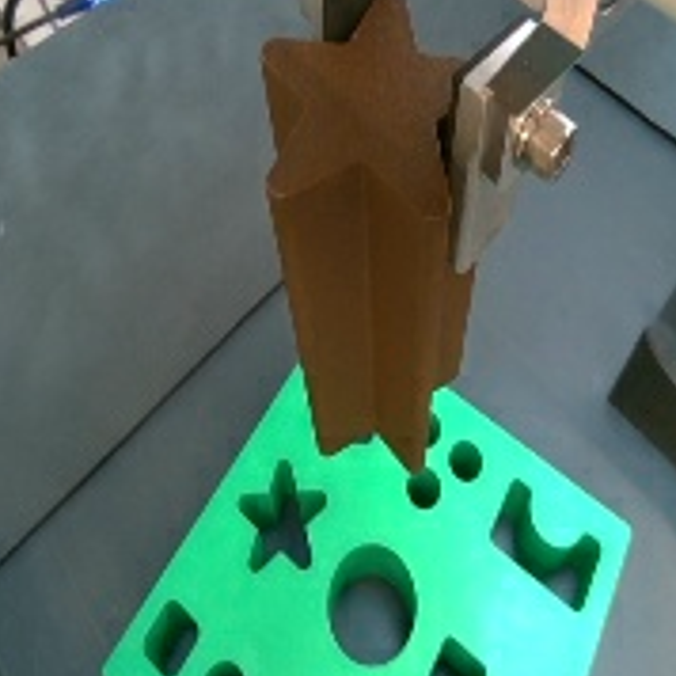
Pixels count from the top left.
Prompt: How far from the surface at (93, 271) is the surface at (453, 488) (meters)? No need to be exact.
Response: 0.28

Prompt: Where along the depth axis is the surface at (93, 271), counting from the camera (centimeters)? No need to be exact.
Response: 43

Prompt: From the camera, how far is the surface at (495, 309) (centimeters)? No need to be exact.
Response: 50

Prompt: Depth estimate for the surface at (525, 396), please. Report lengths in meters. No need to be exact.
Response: 0.47

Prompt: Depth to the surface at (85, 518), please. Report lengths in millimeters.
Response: 442

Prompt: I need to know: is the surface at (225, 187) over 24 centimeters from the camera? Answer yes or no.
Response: yes

